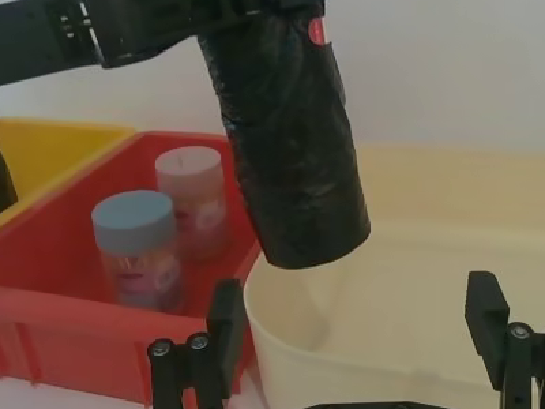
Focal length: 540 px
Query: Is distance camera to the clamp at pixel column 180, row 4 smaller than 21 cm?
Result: yes
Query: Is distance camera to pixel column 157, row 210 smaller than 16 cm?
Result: no
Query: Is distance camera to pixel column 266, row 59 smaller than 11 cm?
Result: no
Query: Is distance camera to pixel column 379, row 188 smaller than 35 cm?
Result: no
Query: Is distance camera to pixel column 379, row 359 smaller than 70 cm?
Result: yes
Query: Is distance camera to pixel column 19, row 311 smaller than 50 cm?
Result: yes
